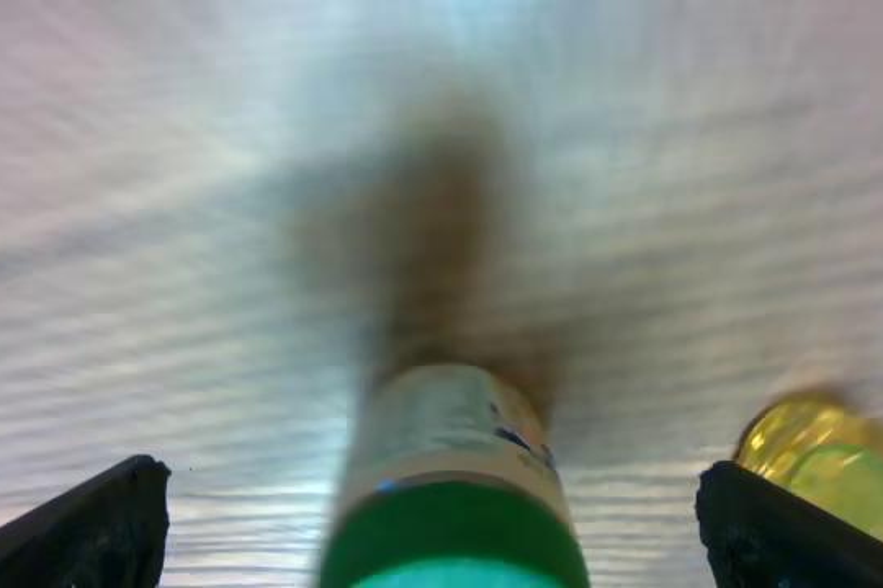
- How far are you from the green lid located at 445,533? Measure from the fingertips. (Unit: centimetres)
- Roughly 1.5 cm
